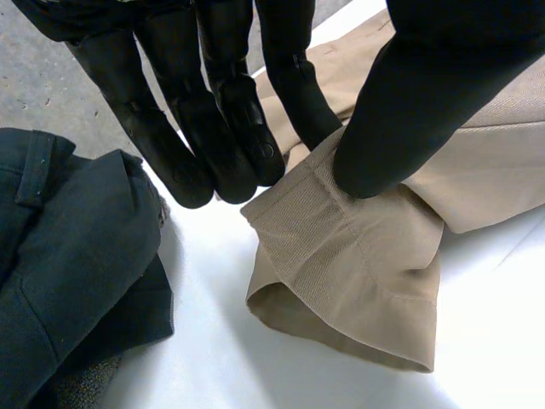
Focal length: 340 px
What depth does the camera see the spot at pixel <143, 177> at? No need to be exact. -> around 257 millimetres
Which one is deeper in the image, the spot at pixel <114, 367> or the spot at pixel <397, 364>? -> the spot at pixel <114, 367>
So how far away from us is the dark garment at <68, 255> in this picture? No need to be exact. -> around 188 millimetres
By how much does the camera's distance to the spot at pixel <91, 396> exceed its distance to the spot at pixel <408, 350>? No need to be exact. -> around 72 millimetres
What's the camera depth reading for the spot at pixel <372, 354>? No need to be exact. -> around 181 millimetres
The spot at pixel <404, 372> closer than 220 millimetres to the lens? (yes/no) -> yes
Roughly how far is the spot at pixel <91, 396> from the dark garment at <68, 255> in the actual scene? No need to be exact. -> around 114 millimetres
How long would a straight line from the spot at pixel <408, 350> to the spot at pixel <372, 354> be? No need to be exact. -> around 27 millimetres
